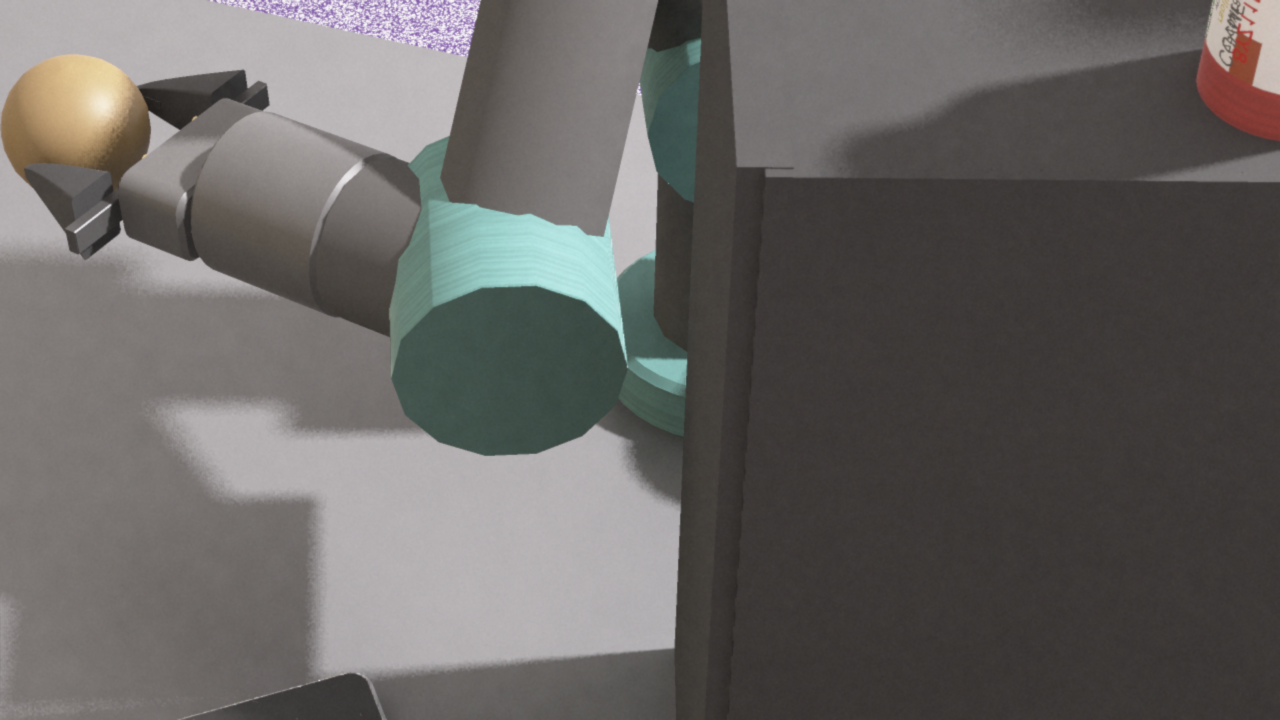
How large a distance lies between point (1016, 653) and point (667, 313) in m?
0.446

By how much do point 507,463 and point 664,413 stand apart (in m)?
0.081

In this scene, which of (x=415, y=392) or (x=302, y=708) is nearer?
(x=415, y=392)

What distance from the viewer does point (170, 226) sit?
3.410 feet

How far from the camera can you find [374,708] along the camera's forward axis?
3.478 feet

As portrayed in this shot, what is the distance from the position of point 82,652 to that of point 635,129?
46.2cm

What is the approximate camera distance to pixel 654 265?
123.9 cm

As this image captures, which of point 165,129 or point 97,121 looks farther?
point 165,129

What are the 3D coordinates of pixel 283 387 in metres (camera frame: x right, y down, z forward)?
(-0.179, 0.014, 1.219)

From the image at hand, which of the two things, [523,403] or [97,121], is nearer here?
[523,403]

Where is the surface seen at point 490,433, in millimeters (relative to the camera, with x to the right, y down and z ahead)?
(-61, 30, 993)

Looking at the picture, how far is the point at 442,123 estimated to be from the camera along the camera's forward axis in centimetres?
137.9

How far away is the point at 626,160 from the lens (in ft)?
4.455

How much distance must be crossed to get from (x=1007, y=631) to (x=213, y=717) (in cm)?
42.5

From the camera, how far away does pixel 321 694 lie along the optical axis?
3.495 ft

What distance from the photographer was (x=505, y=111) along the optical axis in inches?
38.32

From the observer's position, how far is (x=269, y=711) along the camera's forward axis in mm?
1058
